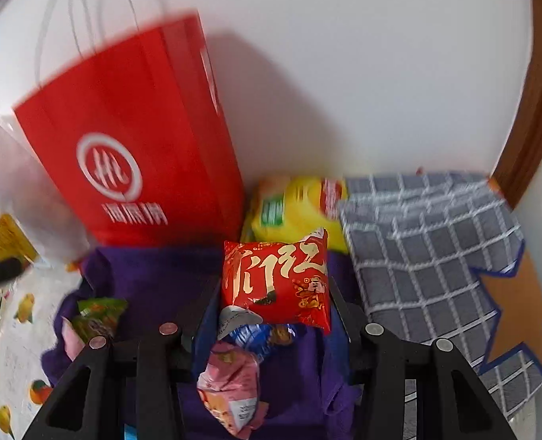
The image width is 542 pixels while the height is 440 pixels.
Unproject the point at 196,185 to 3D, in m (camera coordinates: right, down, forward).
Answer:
(-0.067, -0.032, 0.214)

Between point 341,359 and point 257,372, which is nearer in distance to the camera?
point 341,359

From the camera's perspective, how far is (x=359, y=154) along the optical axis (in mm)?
314

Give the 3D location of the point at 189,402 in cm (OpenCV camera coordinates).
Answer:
(-8.0, 17.9, 18.2)

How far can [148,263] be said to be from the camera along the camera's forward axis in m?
0.285

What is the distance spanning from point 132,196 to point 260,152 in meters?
0.172

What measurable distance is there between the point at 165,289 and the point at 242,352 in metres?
0.146

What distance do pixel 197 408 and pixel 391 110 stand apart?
0.401m

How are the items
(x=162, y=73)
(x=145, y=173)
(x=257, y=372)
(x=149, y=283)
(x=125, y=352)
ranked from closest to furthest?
(x=125, y=352) → (x=162, y=73) → (x=257, y=372) → (x=145, y=173) → (x=149, y=283)

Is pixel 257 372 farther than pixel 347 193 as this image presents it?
No

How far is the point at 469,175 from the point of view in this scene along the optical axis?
0.853 feet

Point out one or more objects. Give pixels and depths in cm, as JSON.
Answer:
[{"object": "pink packet", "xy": [233, 391], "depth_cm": 15.1}, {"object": "grey checked fabric box", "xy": [426, 252], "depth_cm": 23.9}, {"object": "yellow pack", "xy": [295, 208], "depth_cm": 29.1}, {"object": "red snack packet", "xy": [277, 281], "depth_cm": 9.8}]

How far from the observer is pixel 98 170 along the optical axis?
206 mm

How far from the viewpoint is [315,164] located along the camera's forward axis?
32.8cm

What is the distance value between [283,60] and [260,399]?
1.132ft

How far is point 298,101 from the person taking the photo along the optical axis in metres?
0.263

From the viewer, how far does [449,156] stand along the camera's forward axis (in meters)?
0.301

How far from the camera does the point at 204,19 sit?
0.613 feet
